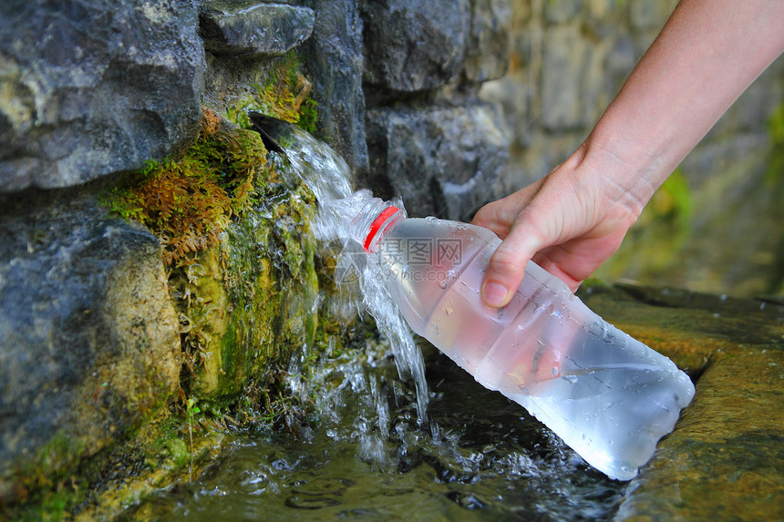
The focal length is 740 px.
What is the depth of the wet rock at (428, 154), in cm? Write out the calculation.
Endpoints: (369, 157), (509, 157)
Real size ≈ 11.7 cm
Apparent size = 509 − 369 = 140 px
Depth = focal length × real size ÷ apparent size = 740 × 11.7 ÷ 140 = 61.8 cm
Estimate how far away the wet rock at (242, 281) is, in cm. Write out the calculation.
Endpoints: (303, 188), (187, 395)
Real size ≈ 13.5 cm
Apparent size = √((303 − 187)² + (395 − 188)²) = 237 px
Depth = focal length × real size ÷ apparent size = 740 × 13.5 ÷ 237 = 42.2 cm
